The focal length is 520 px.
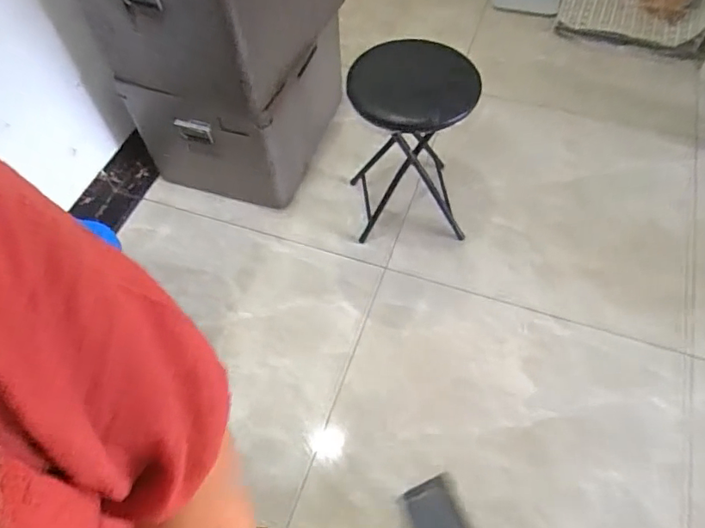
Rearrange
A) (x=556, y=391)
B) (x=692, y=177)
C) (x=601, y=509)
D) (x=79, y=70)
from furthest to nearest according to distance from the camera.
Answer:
(x=692, y=177), (x=79, y=70), (x=556, y=391), (x=601, y=509)

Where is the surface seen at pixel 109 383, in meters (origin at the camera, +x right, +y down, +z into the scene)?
(-0.114, 0.056, 0.240)

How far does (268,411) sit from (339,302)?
0.328 metres

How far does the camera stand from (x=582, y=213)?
4.844ft

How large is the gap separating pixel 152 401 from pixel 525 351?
3.766 ft

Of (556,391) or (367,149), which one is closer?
(556,391)

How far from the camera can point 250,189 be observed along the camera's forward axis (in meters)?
1.500

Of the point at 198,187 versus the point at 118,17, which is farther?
the point at 198,187

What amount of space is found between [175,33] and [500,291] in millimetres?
991

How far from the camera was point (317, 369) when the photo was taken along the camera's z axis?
1278 millimetres

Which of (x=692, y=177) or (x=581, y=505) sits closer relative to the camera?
(x=581, y=505)

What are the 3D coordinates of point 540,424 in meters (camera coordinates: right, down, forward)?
(0.423, 0.362, 1.169)

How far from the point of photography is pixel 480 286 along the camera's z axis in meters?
1.385

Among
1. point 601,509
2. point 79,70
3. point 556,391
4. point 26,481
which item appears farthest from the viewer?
point 79,70

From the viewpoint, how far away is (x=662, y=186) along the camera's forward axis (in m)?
1.480

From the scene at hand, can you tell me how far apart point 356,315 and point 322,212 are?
35.6 cm

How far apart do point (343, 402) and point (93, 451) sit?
1048mm

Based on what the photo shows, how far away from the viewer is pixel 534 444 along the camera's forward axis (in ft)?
3.773

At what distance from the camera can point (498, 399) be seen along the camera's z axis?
47.71 inches

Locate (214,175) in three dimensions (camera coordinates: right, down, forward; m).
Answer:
(-0.398, -0.254, 1.486)

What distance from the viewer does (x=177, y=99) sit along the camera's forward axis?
1269 mm

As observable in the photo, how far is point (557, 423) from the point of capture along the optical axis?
3.826 feet

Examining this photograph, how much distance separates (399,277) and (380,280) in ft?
0.176
